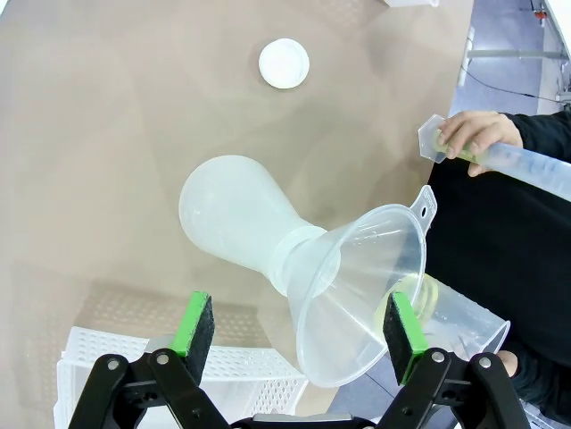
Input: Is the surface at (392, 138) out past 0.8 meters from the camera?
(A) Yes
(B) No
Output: B
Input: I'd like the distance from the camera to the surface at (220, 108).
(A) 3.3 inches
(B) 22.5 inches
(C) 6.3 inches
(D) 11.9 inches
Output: D
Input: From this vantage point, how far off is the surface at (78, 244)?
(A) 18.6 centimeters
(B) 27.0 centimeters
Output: B
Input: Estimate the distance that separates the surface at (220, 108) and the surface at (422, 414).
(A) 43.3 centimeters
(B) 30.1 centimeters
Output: B
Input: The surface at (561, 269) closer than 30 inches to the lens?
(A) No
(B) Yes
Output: B
